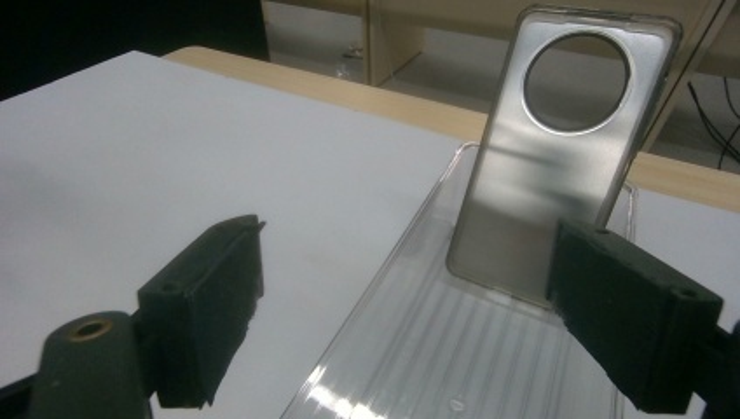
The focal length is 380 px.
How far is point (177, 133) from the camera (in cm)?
39.8
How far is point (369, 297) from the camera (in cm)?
24.0
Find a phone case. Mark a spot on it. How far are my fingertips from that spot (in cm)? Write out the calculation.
Where the fingertips would meet: at (399, 232), depth ≈ 11.2 cm
Phone case: at (550, 164), depth ≈ 21.8 cm
Ahead = object depth - fingertip depth = 21.8 - 11.2 = 10.6 cm
Right of the fingertips ≈ 9.5 cm
Down from the fingertips ≈ -3.3 cm
Distance = sqrt(ahead^2 + right^2 + down^2) = sqrt(10.6^2 + 9.5^2 + (-3.3)^2) = 14.6 cm
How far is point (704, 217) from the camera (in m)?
0.291
